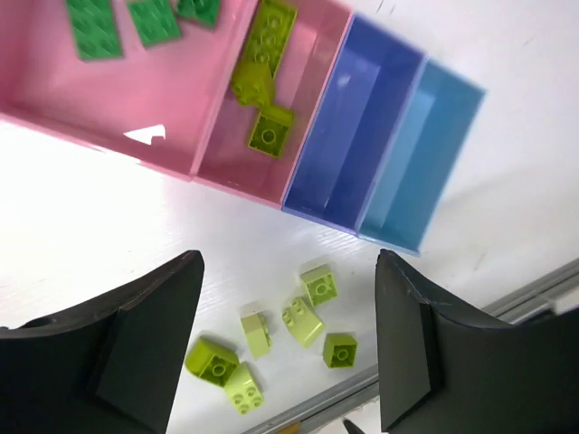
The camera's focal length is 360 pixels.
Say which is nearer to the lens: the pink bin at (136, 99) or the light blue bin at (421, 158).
The pink bin.

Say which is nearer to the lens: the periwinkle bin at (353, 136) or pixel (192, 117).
Pixel (192, 117).

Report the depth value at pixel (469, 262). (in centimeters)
Around 46.0 centimeters.

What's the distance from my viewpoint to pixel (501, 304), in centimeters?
Around 49.5 centimeters.

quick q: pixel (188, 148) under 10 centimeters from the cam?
Nope.

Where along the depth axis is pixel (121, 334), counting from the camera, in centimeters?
Around 8.8 centimeters.

